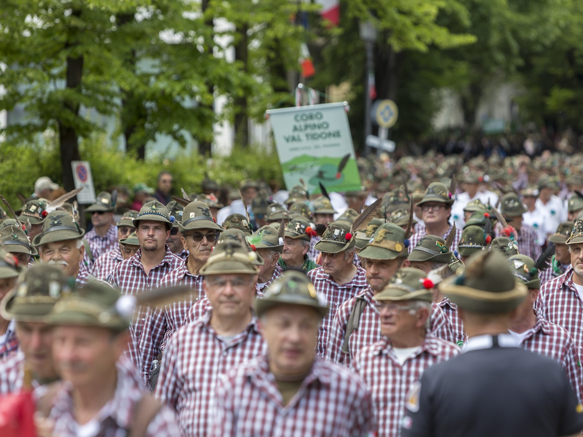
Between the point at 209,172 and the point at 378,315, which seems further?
the point at 209,172

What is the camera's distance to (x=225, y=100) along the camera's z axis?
5813cm

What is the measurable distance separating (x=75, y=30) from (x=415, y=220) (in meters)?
8.14

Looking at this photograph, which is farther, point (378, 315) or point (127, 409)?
point (378, 315)

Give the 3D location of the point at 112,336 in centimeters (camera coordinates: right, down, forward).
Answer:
(-81, 53, 773)

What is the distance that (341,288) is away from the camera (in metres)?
15.7

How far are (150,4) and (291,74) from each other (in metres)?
43.9

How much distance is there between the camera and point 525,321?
39.4 ft

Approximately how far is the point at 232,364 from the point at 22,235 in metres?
6.00

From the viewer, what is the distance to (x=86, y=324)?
7.55m

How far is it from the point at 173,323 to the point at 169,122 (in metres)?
18.6

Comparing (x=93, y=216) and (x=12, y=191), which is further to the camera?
(x=12, y=191)

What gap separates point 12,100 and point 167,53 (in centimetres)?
578

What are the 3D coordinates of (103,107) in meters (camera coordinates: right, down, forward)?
(-3.19, -1.89, 29.00)

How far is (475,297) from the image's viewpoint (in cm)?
865

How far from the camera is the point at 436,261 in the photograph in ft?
49.7

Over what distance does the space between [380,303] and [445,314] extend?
336 centimetres

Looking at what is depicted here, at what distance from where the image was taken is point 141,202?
1160 inches

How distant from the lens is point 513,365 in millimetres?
8270

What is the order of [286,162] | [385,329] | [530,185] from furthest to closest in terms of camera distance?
[530,185], [286,162], [385,329]

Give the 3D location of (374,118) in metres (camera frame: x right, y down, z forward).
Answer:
(3.32, -3.97, 67.99)

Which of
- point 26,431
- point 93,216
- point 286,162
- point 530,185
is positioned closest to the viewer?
point 26,431

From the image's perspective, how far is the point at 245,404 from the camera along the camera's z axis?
8.66 meters
